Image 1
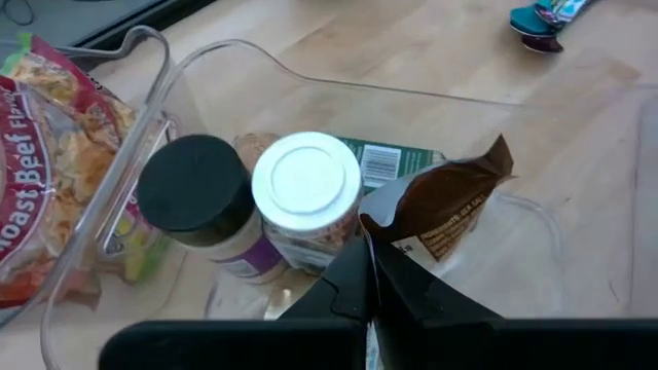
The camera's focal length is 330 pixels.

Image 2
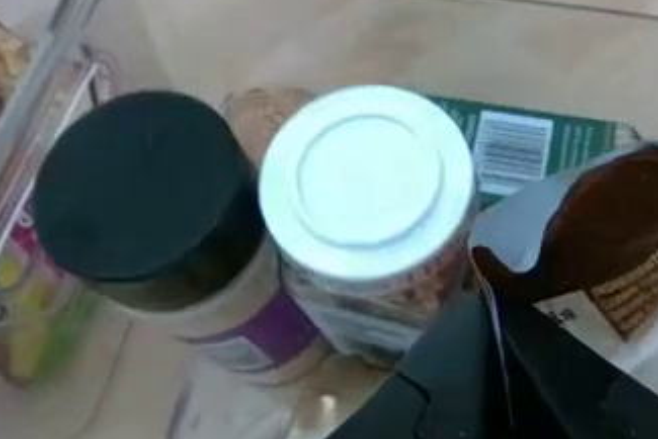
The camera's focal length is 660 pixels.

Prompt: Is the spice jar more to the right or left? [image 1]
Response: left

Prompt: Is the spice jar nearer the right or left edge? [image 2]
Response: left

